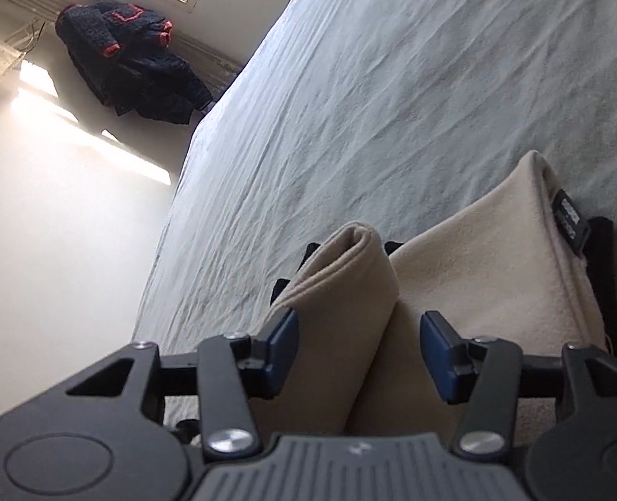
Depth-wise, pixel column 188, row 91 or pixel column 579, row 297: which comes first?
Pixel column 579, row 297
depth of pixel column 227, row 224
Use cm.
Around 73 centimetres
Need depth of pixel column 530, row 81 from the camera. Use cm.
Around 21 centimetres
